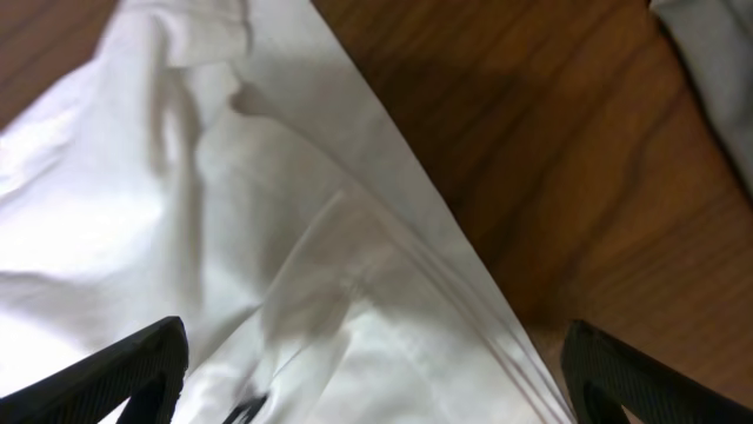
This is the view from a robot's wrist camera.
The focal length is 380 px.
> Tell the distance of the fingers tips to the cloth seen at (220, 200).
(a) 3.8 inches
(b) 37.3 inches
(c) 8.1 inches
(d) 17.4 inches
a
